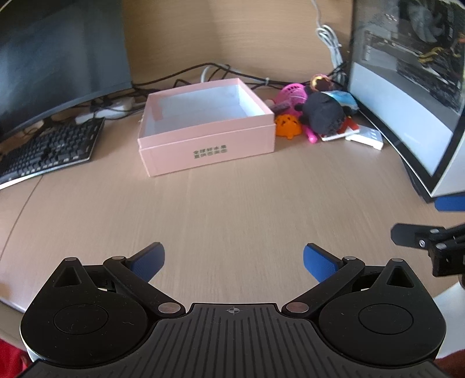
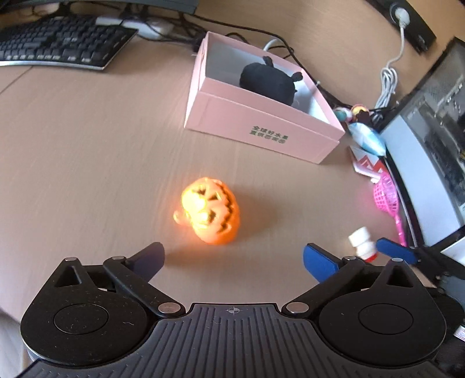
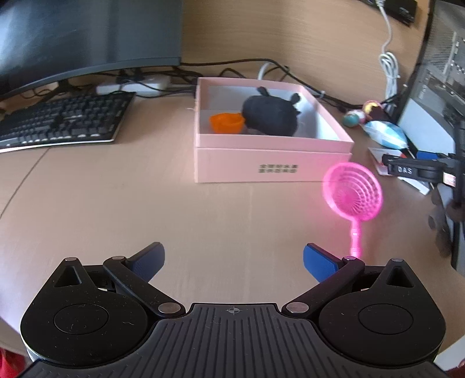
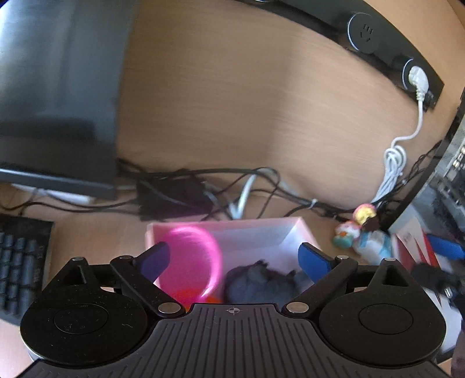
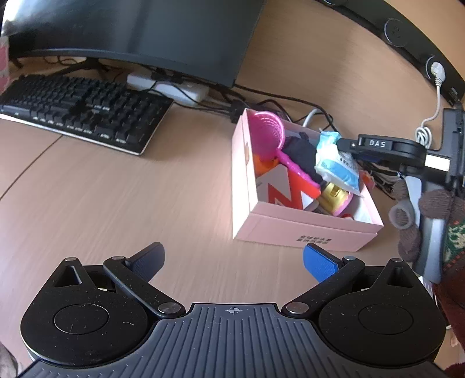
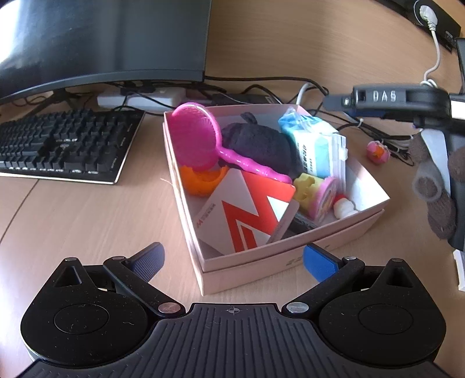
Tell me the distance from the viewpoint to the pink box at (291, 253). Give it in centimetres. Maybe 15.8 cm.
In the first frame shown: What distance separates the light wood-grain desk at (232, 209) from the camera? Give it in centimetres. Close to 26.9 cm.
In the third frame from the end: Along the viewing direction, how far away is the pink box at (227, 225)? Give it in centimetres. Around 24.3 cm.
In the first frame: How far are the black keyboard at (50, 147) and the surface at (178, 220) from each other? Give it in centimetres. Estimated: 39.5 cm.
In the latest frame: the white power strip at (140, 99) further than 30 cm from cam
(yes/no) Yes.
